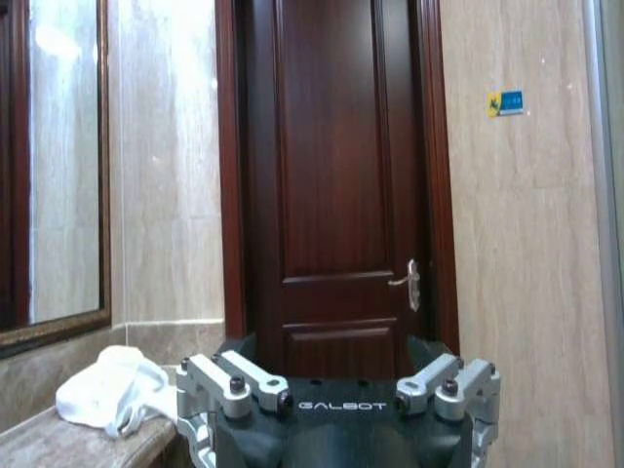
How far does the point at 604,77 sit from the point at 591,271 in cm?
50.2

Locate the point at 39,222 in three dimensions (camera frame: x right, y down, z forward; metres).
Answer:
(-1.028, -0.043, 1.181)

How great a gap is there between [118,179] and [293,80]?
0.729 metres

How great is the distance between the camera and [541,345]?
1.083 m

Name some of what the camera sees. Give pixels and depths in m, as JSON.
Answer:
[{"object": "towel", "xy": [109, 392], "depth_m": 0.761}]

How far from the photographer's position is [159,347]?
1.135m

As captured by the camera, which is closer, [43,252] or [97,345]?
[97,345]

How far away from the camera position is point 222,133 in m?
1.149

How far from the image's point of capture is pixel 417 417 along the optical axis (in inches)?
4.58

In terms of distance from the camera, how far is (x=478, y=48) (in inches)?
44.95

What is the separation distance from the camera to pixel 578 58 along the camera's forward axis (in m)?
1.109

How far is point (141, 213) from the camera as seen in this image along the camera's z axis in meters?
1.179

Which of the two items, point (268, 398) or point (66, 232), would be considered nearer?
point (268, 398)

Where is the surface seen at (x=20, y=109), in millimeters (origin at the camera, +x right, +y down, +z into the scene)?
(-1110, -366, 1199)

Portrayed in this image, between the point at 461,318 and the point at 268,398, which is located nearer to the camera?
the point at 268,398

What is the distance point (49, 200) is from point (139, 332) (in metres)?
0.519

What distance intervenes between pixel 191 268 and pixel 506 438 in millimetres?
1200

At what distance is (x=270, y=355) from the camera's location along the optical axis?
1.230 meters
